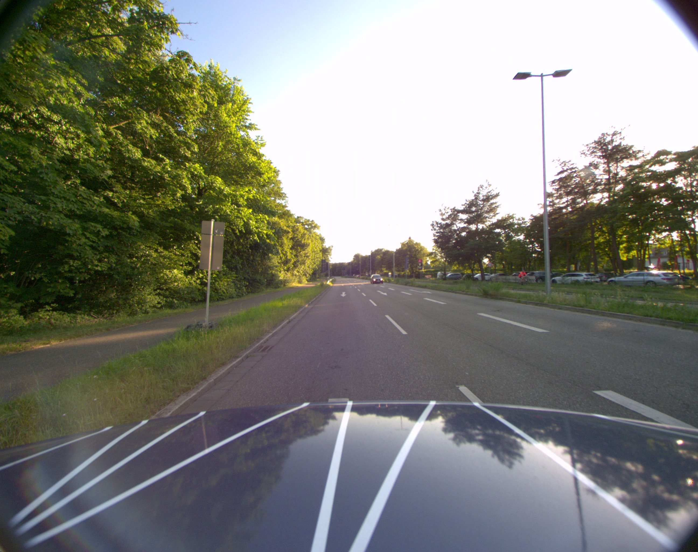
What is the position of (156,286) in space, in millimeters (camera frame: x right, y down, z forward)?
(-8109, 303, 10270)

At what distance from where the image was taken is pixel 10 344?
5580 mm

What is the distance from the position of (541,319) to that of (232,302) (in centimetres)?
1439

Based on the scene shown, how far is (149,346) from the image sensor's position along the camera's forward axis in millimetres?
5788

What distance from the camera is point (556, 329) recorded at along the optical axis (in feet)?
22.4

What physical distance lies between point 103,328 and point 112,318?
1793 mm

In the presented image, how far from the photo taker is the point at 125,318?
28.6ft

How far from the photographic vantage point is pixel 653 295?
14739 mm

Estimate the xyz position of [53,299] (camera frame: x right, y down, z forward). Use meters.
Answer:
(-8.79, 0.60, 7.26)

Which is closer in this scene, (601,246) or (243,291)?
(243,291)

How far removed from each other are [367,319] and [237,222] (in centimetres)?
823

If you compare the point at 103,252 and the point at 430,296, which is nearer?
the point at 103,252

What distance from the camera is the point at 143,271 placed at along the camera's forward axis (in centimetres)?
929

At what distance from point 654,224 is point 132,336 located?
45059 millimetres

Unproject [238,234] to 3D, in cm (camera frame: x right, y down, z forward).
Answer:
(-649, -257, 1421)

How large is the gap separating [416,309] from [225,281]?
11.0 m

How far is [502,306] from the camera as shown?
1134 centimetres

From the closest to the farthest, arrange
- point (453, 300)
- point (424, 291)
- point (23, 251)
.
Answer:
point (23, 251) < point (453, 300) < point (424, 291)

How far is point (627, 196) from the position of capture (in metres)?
32.9

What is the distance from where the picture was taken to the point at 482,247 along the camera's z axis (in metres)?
34.3

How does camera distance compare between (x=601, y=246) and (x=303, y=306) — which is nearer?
(x=303, y=306)

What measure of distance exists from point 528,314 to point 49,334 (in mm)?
14880

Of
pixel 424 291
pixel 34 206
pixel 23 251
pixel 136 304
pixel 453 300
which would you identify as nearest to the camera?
pixel 34 206
